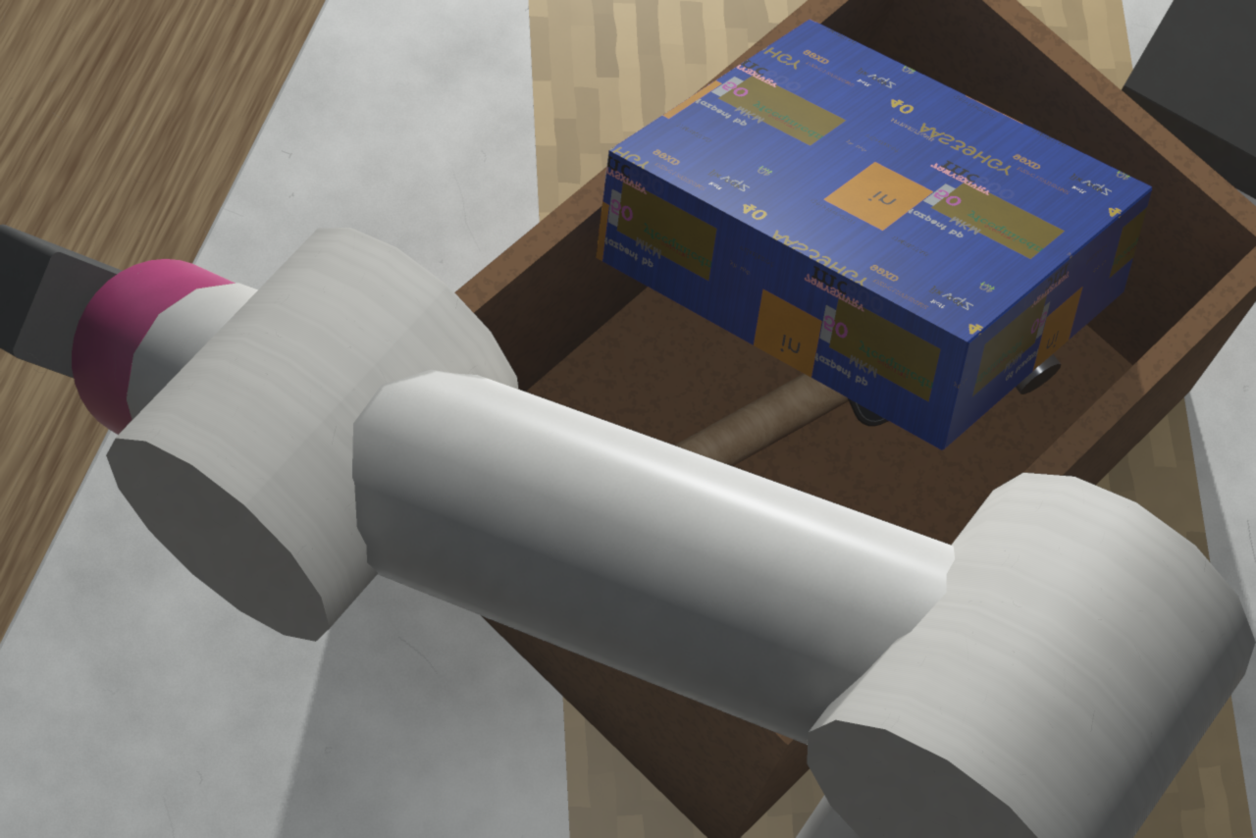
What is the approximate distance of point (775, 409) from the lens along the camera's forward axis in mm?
1449

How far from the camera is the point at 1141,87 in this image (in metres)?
1.561

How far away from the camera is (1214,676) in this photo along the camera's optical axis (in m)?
0.791

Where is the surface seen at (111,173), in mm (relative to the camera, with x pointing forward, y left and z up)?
(2437, 456, 217)

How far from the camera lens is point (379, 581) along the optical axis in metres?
1.409

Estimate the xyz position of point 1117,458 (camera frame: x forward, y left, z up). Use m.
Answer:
(1.470, -0.261, -0.021)

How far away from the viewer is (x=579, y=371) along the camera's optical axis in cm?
147.2

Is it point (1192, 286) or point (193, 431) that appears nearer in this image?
point (193, 431)

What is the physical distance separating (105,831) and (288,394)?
0.546m

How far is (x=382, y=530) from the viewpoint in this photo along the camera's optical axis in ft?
2.796

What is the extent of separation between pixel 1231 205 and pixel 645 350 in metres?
0.319

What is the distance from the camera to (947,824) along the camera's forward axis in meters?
0.779

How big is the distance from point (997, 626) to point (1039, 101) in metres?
0.699

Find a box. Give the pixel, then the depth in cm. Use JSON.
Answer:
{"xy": [871, 228], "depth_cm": 125.4}

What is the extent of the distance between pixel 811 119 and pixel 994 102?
0.176 m

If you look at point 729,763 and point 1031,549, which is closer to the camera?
point 1031,549

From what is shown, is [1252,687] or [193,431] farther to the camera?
[1252,687]

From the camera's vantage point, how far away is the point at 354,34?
1546 millimetres
